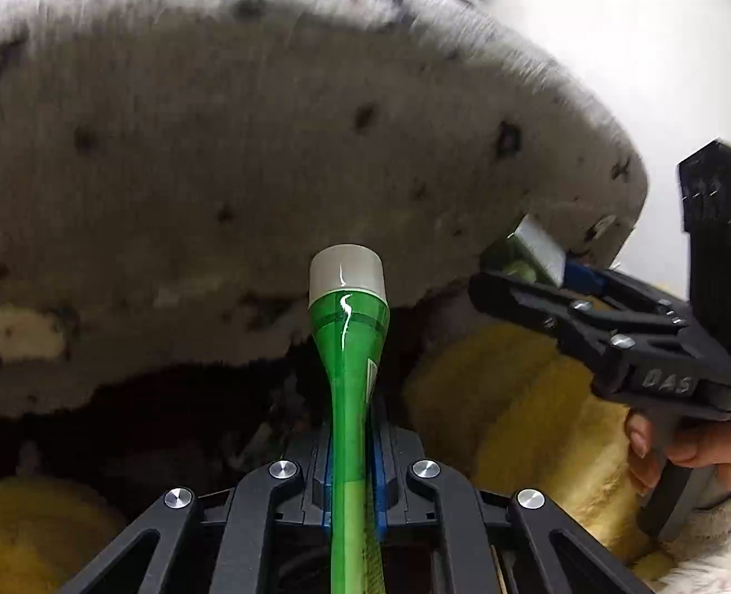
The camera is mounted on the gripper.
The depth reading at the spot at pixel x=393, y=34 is 4.4 in.
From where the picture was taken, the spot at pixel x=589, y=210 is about 12.6 in away.
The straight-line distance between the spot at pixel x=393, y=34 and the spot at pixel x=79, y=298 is 6.9 in.
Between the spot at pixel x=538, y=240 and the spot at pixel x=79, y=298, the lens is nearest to the spot at pixel x=79, y=298.
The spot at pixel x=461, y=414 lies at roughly 13.3 in from the camera.
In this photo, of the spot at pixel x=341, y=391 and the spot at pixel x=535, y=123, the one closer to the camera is the spot at pixel x=341, y=391.
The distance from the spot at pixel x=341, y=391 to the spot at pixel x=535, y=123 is 8.0 in.
